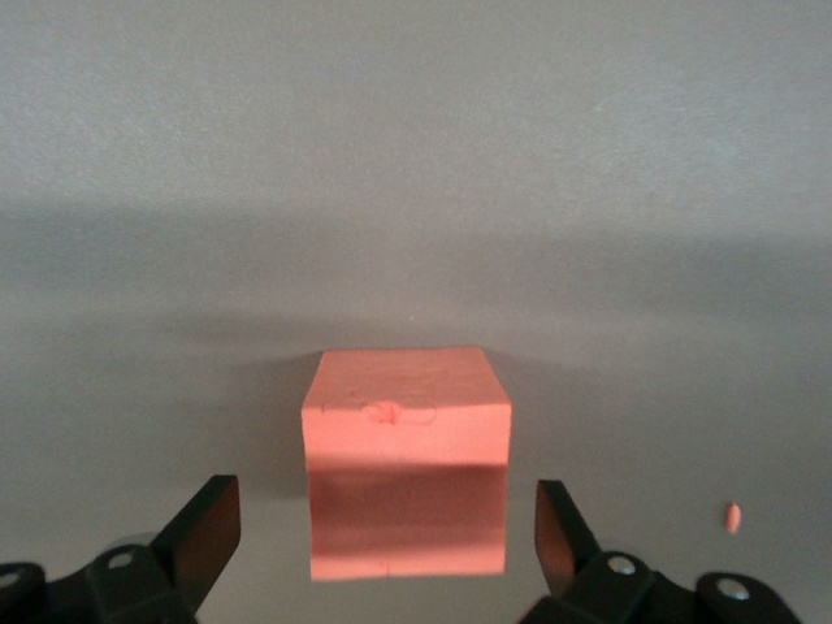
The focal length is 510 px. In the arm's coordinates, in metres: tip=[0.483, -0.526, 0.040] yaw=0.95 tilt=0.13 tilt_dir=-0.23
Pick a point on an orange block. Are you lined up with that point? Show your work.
Orange block: pixel (404, 456)
Going straight down, the gripper lands at: (388, 508)
Gap right in the image ~ 0.006 m
Gap up in the image ~ 0.024 m
Image right, in the arm's axes = (cos(yaw), sin(yaw)) = (cos(0.95), sin(0.95)) = (0.582, 0.813)
Image up, in the arm's axes = (-sin(yaw), cos(yaw)) = (-0.813, 0.582)
Move = gap right * image right + gap up * image up = 0.006 * (0.582, 0.813) + 0.024 * (-0.813, 0.582) = (-0.016, 0.019) m
New position = tip + move = (0.483, -0.526) + (-0.016, 0.019) = (0.467, -0.507) m
Length of the move = sqrt((-0.016)**2 + 0.019**2) = 0.025 m
Lined up (within 0.02 m)? 0.025 >= 0.02, so no
